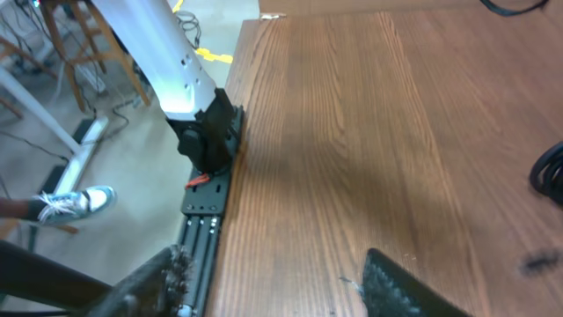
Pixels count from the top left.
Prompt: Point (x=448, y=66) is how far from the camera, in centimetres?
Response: 64.1 cm

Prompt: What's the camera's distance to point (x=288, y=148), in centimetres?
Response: 53.6 cm

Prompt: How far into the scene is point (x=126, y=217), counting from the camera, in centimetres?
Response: 134.8 cm

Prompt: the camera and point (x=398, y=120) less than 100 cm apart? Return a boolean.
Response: True

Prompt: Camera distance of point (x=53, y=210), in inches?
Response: 35.3 in

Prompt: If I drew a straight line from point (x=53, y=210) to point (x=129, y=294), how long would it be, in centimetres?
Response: 109.0 cm

